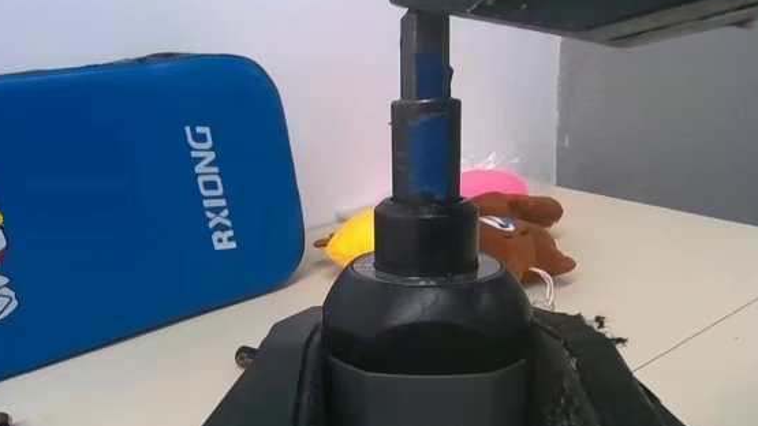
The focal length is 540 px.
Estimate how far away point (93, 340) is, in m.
0.397
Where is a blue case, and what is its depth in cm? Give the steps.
Location: (119, 200)
Edges: (91, 68), (124, 337)
Size in pixels = √((124 - 91)² + (337 - 68)²) = 271 px
Actual size ≈ 19.4 cm
Depth = focal length × actual size / size in pixels = 540 × 19.4 / 271 = 38.7 cm
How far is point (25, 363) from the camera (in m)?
0.375
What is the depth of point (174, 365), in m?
0.376
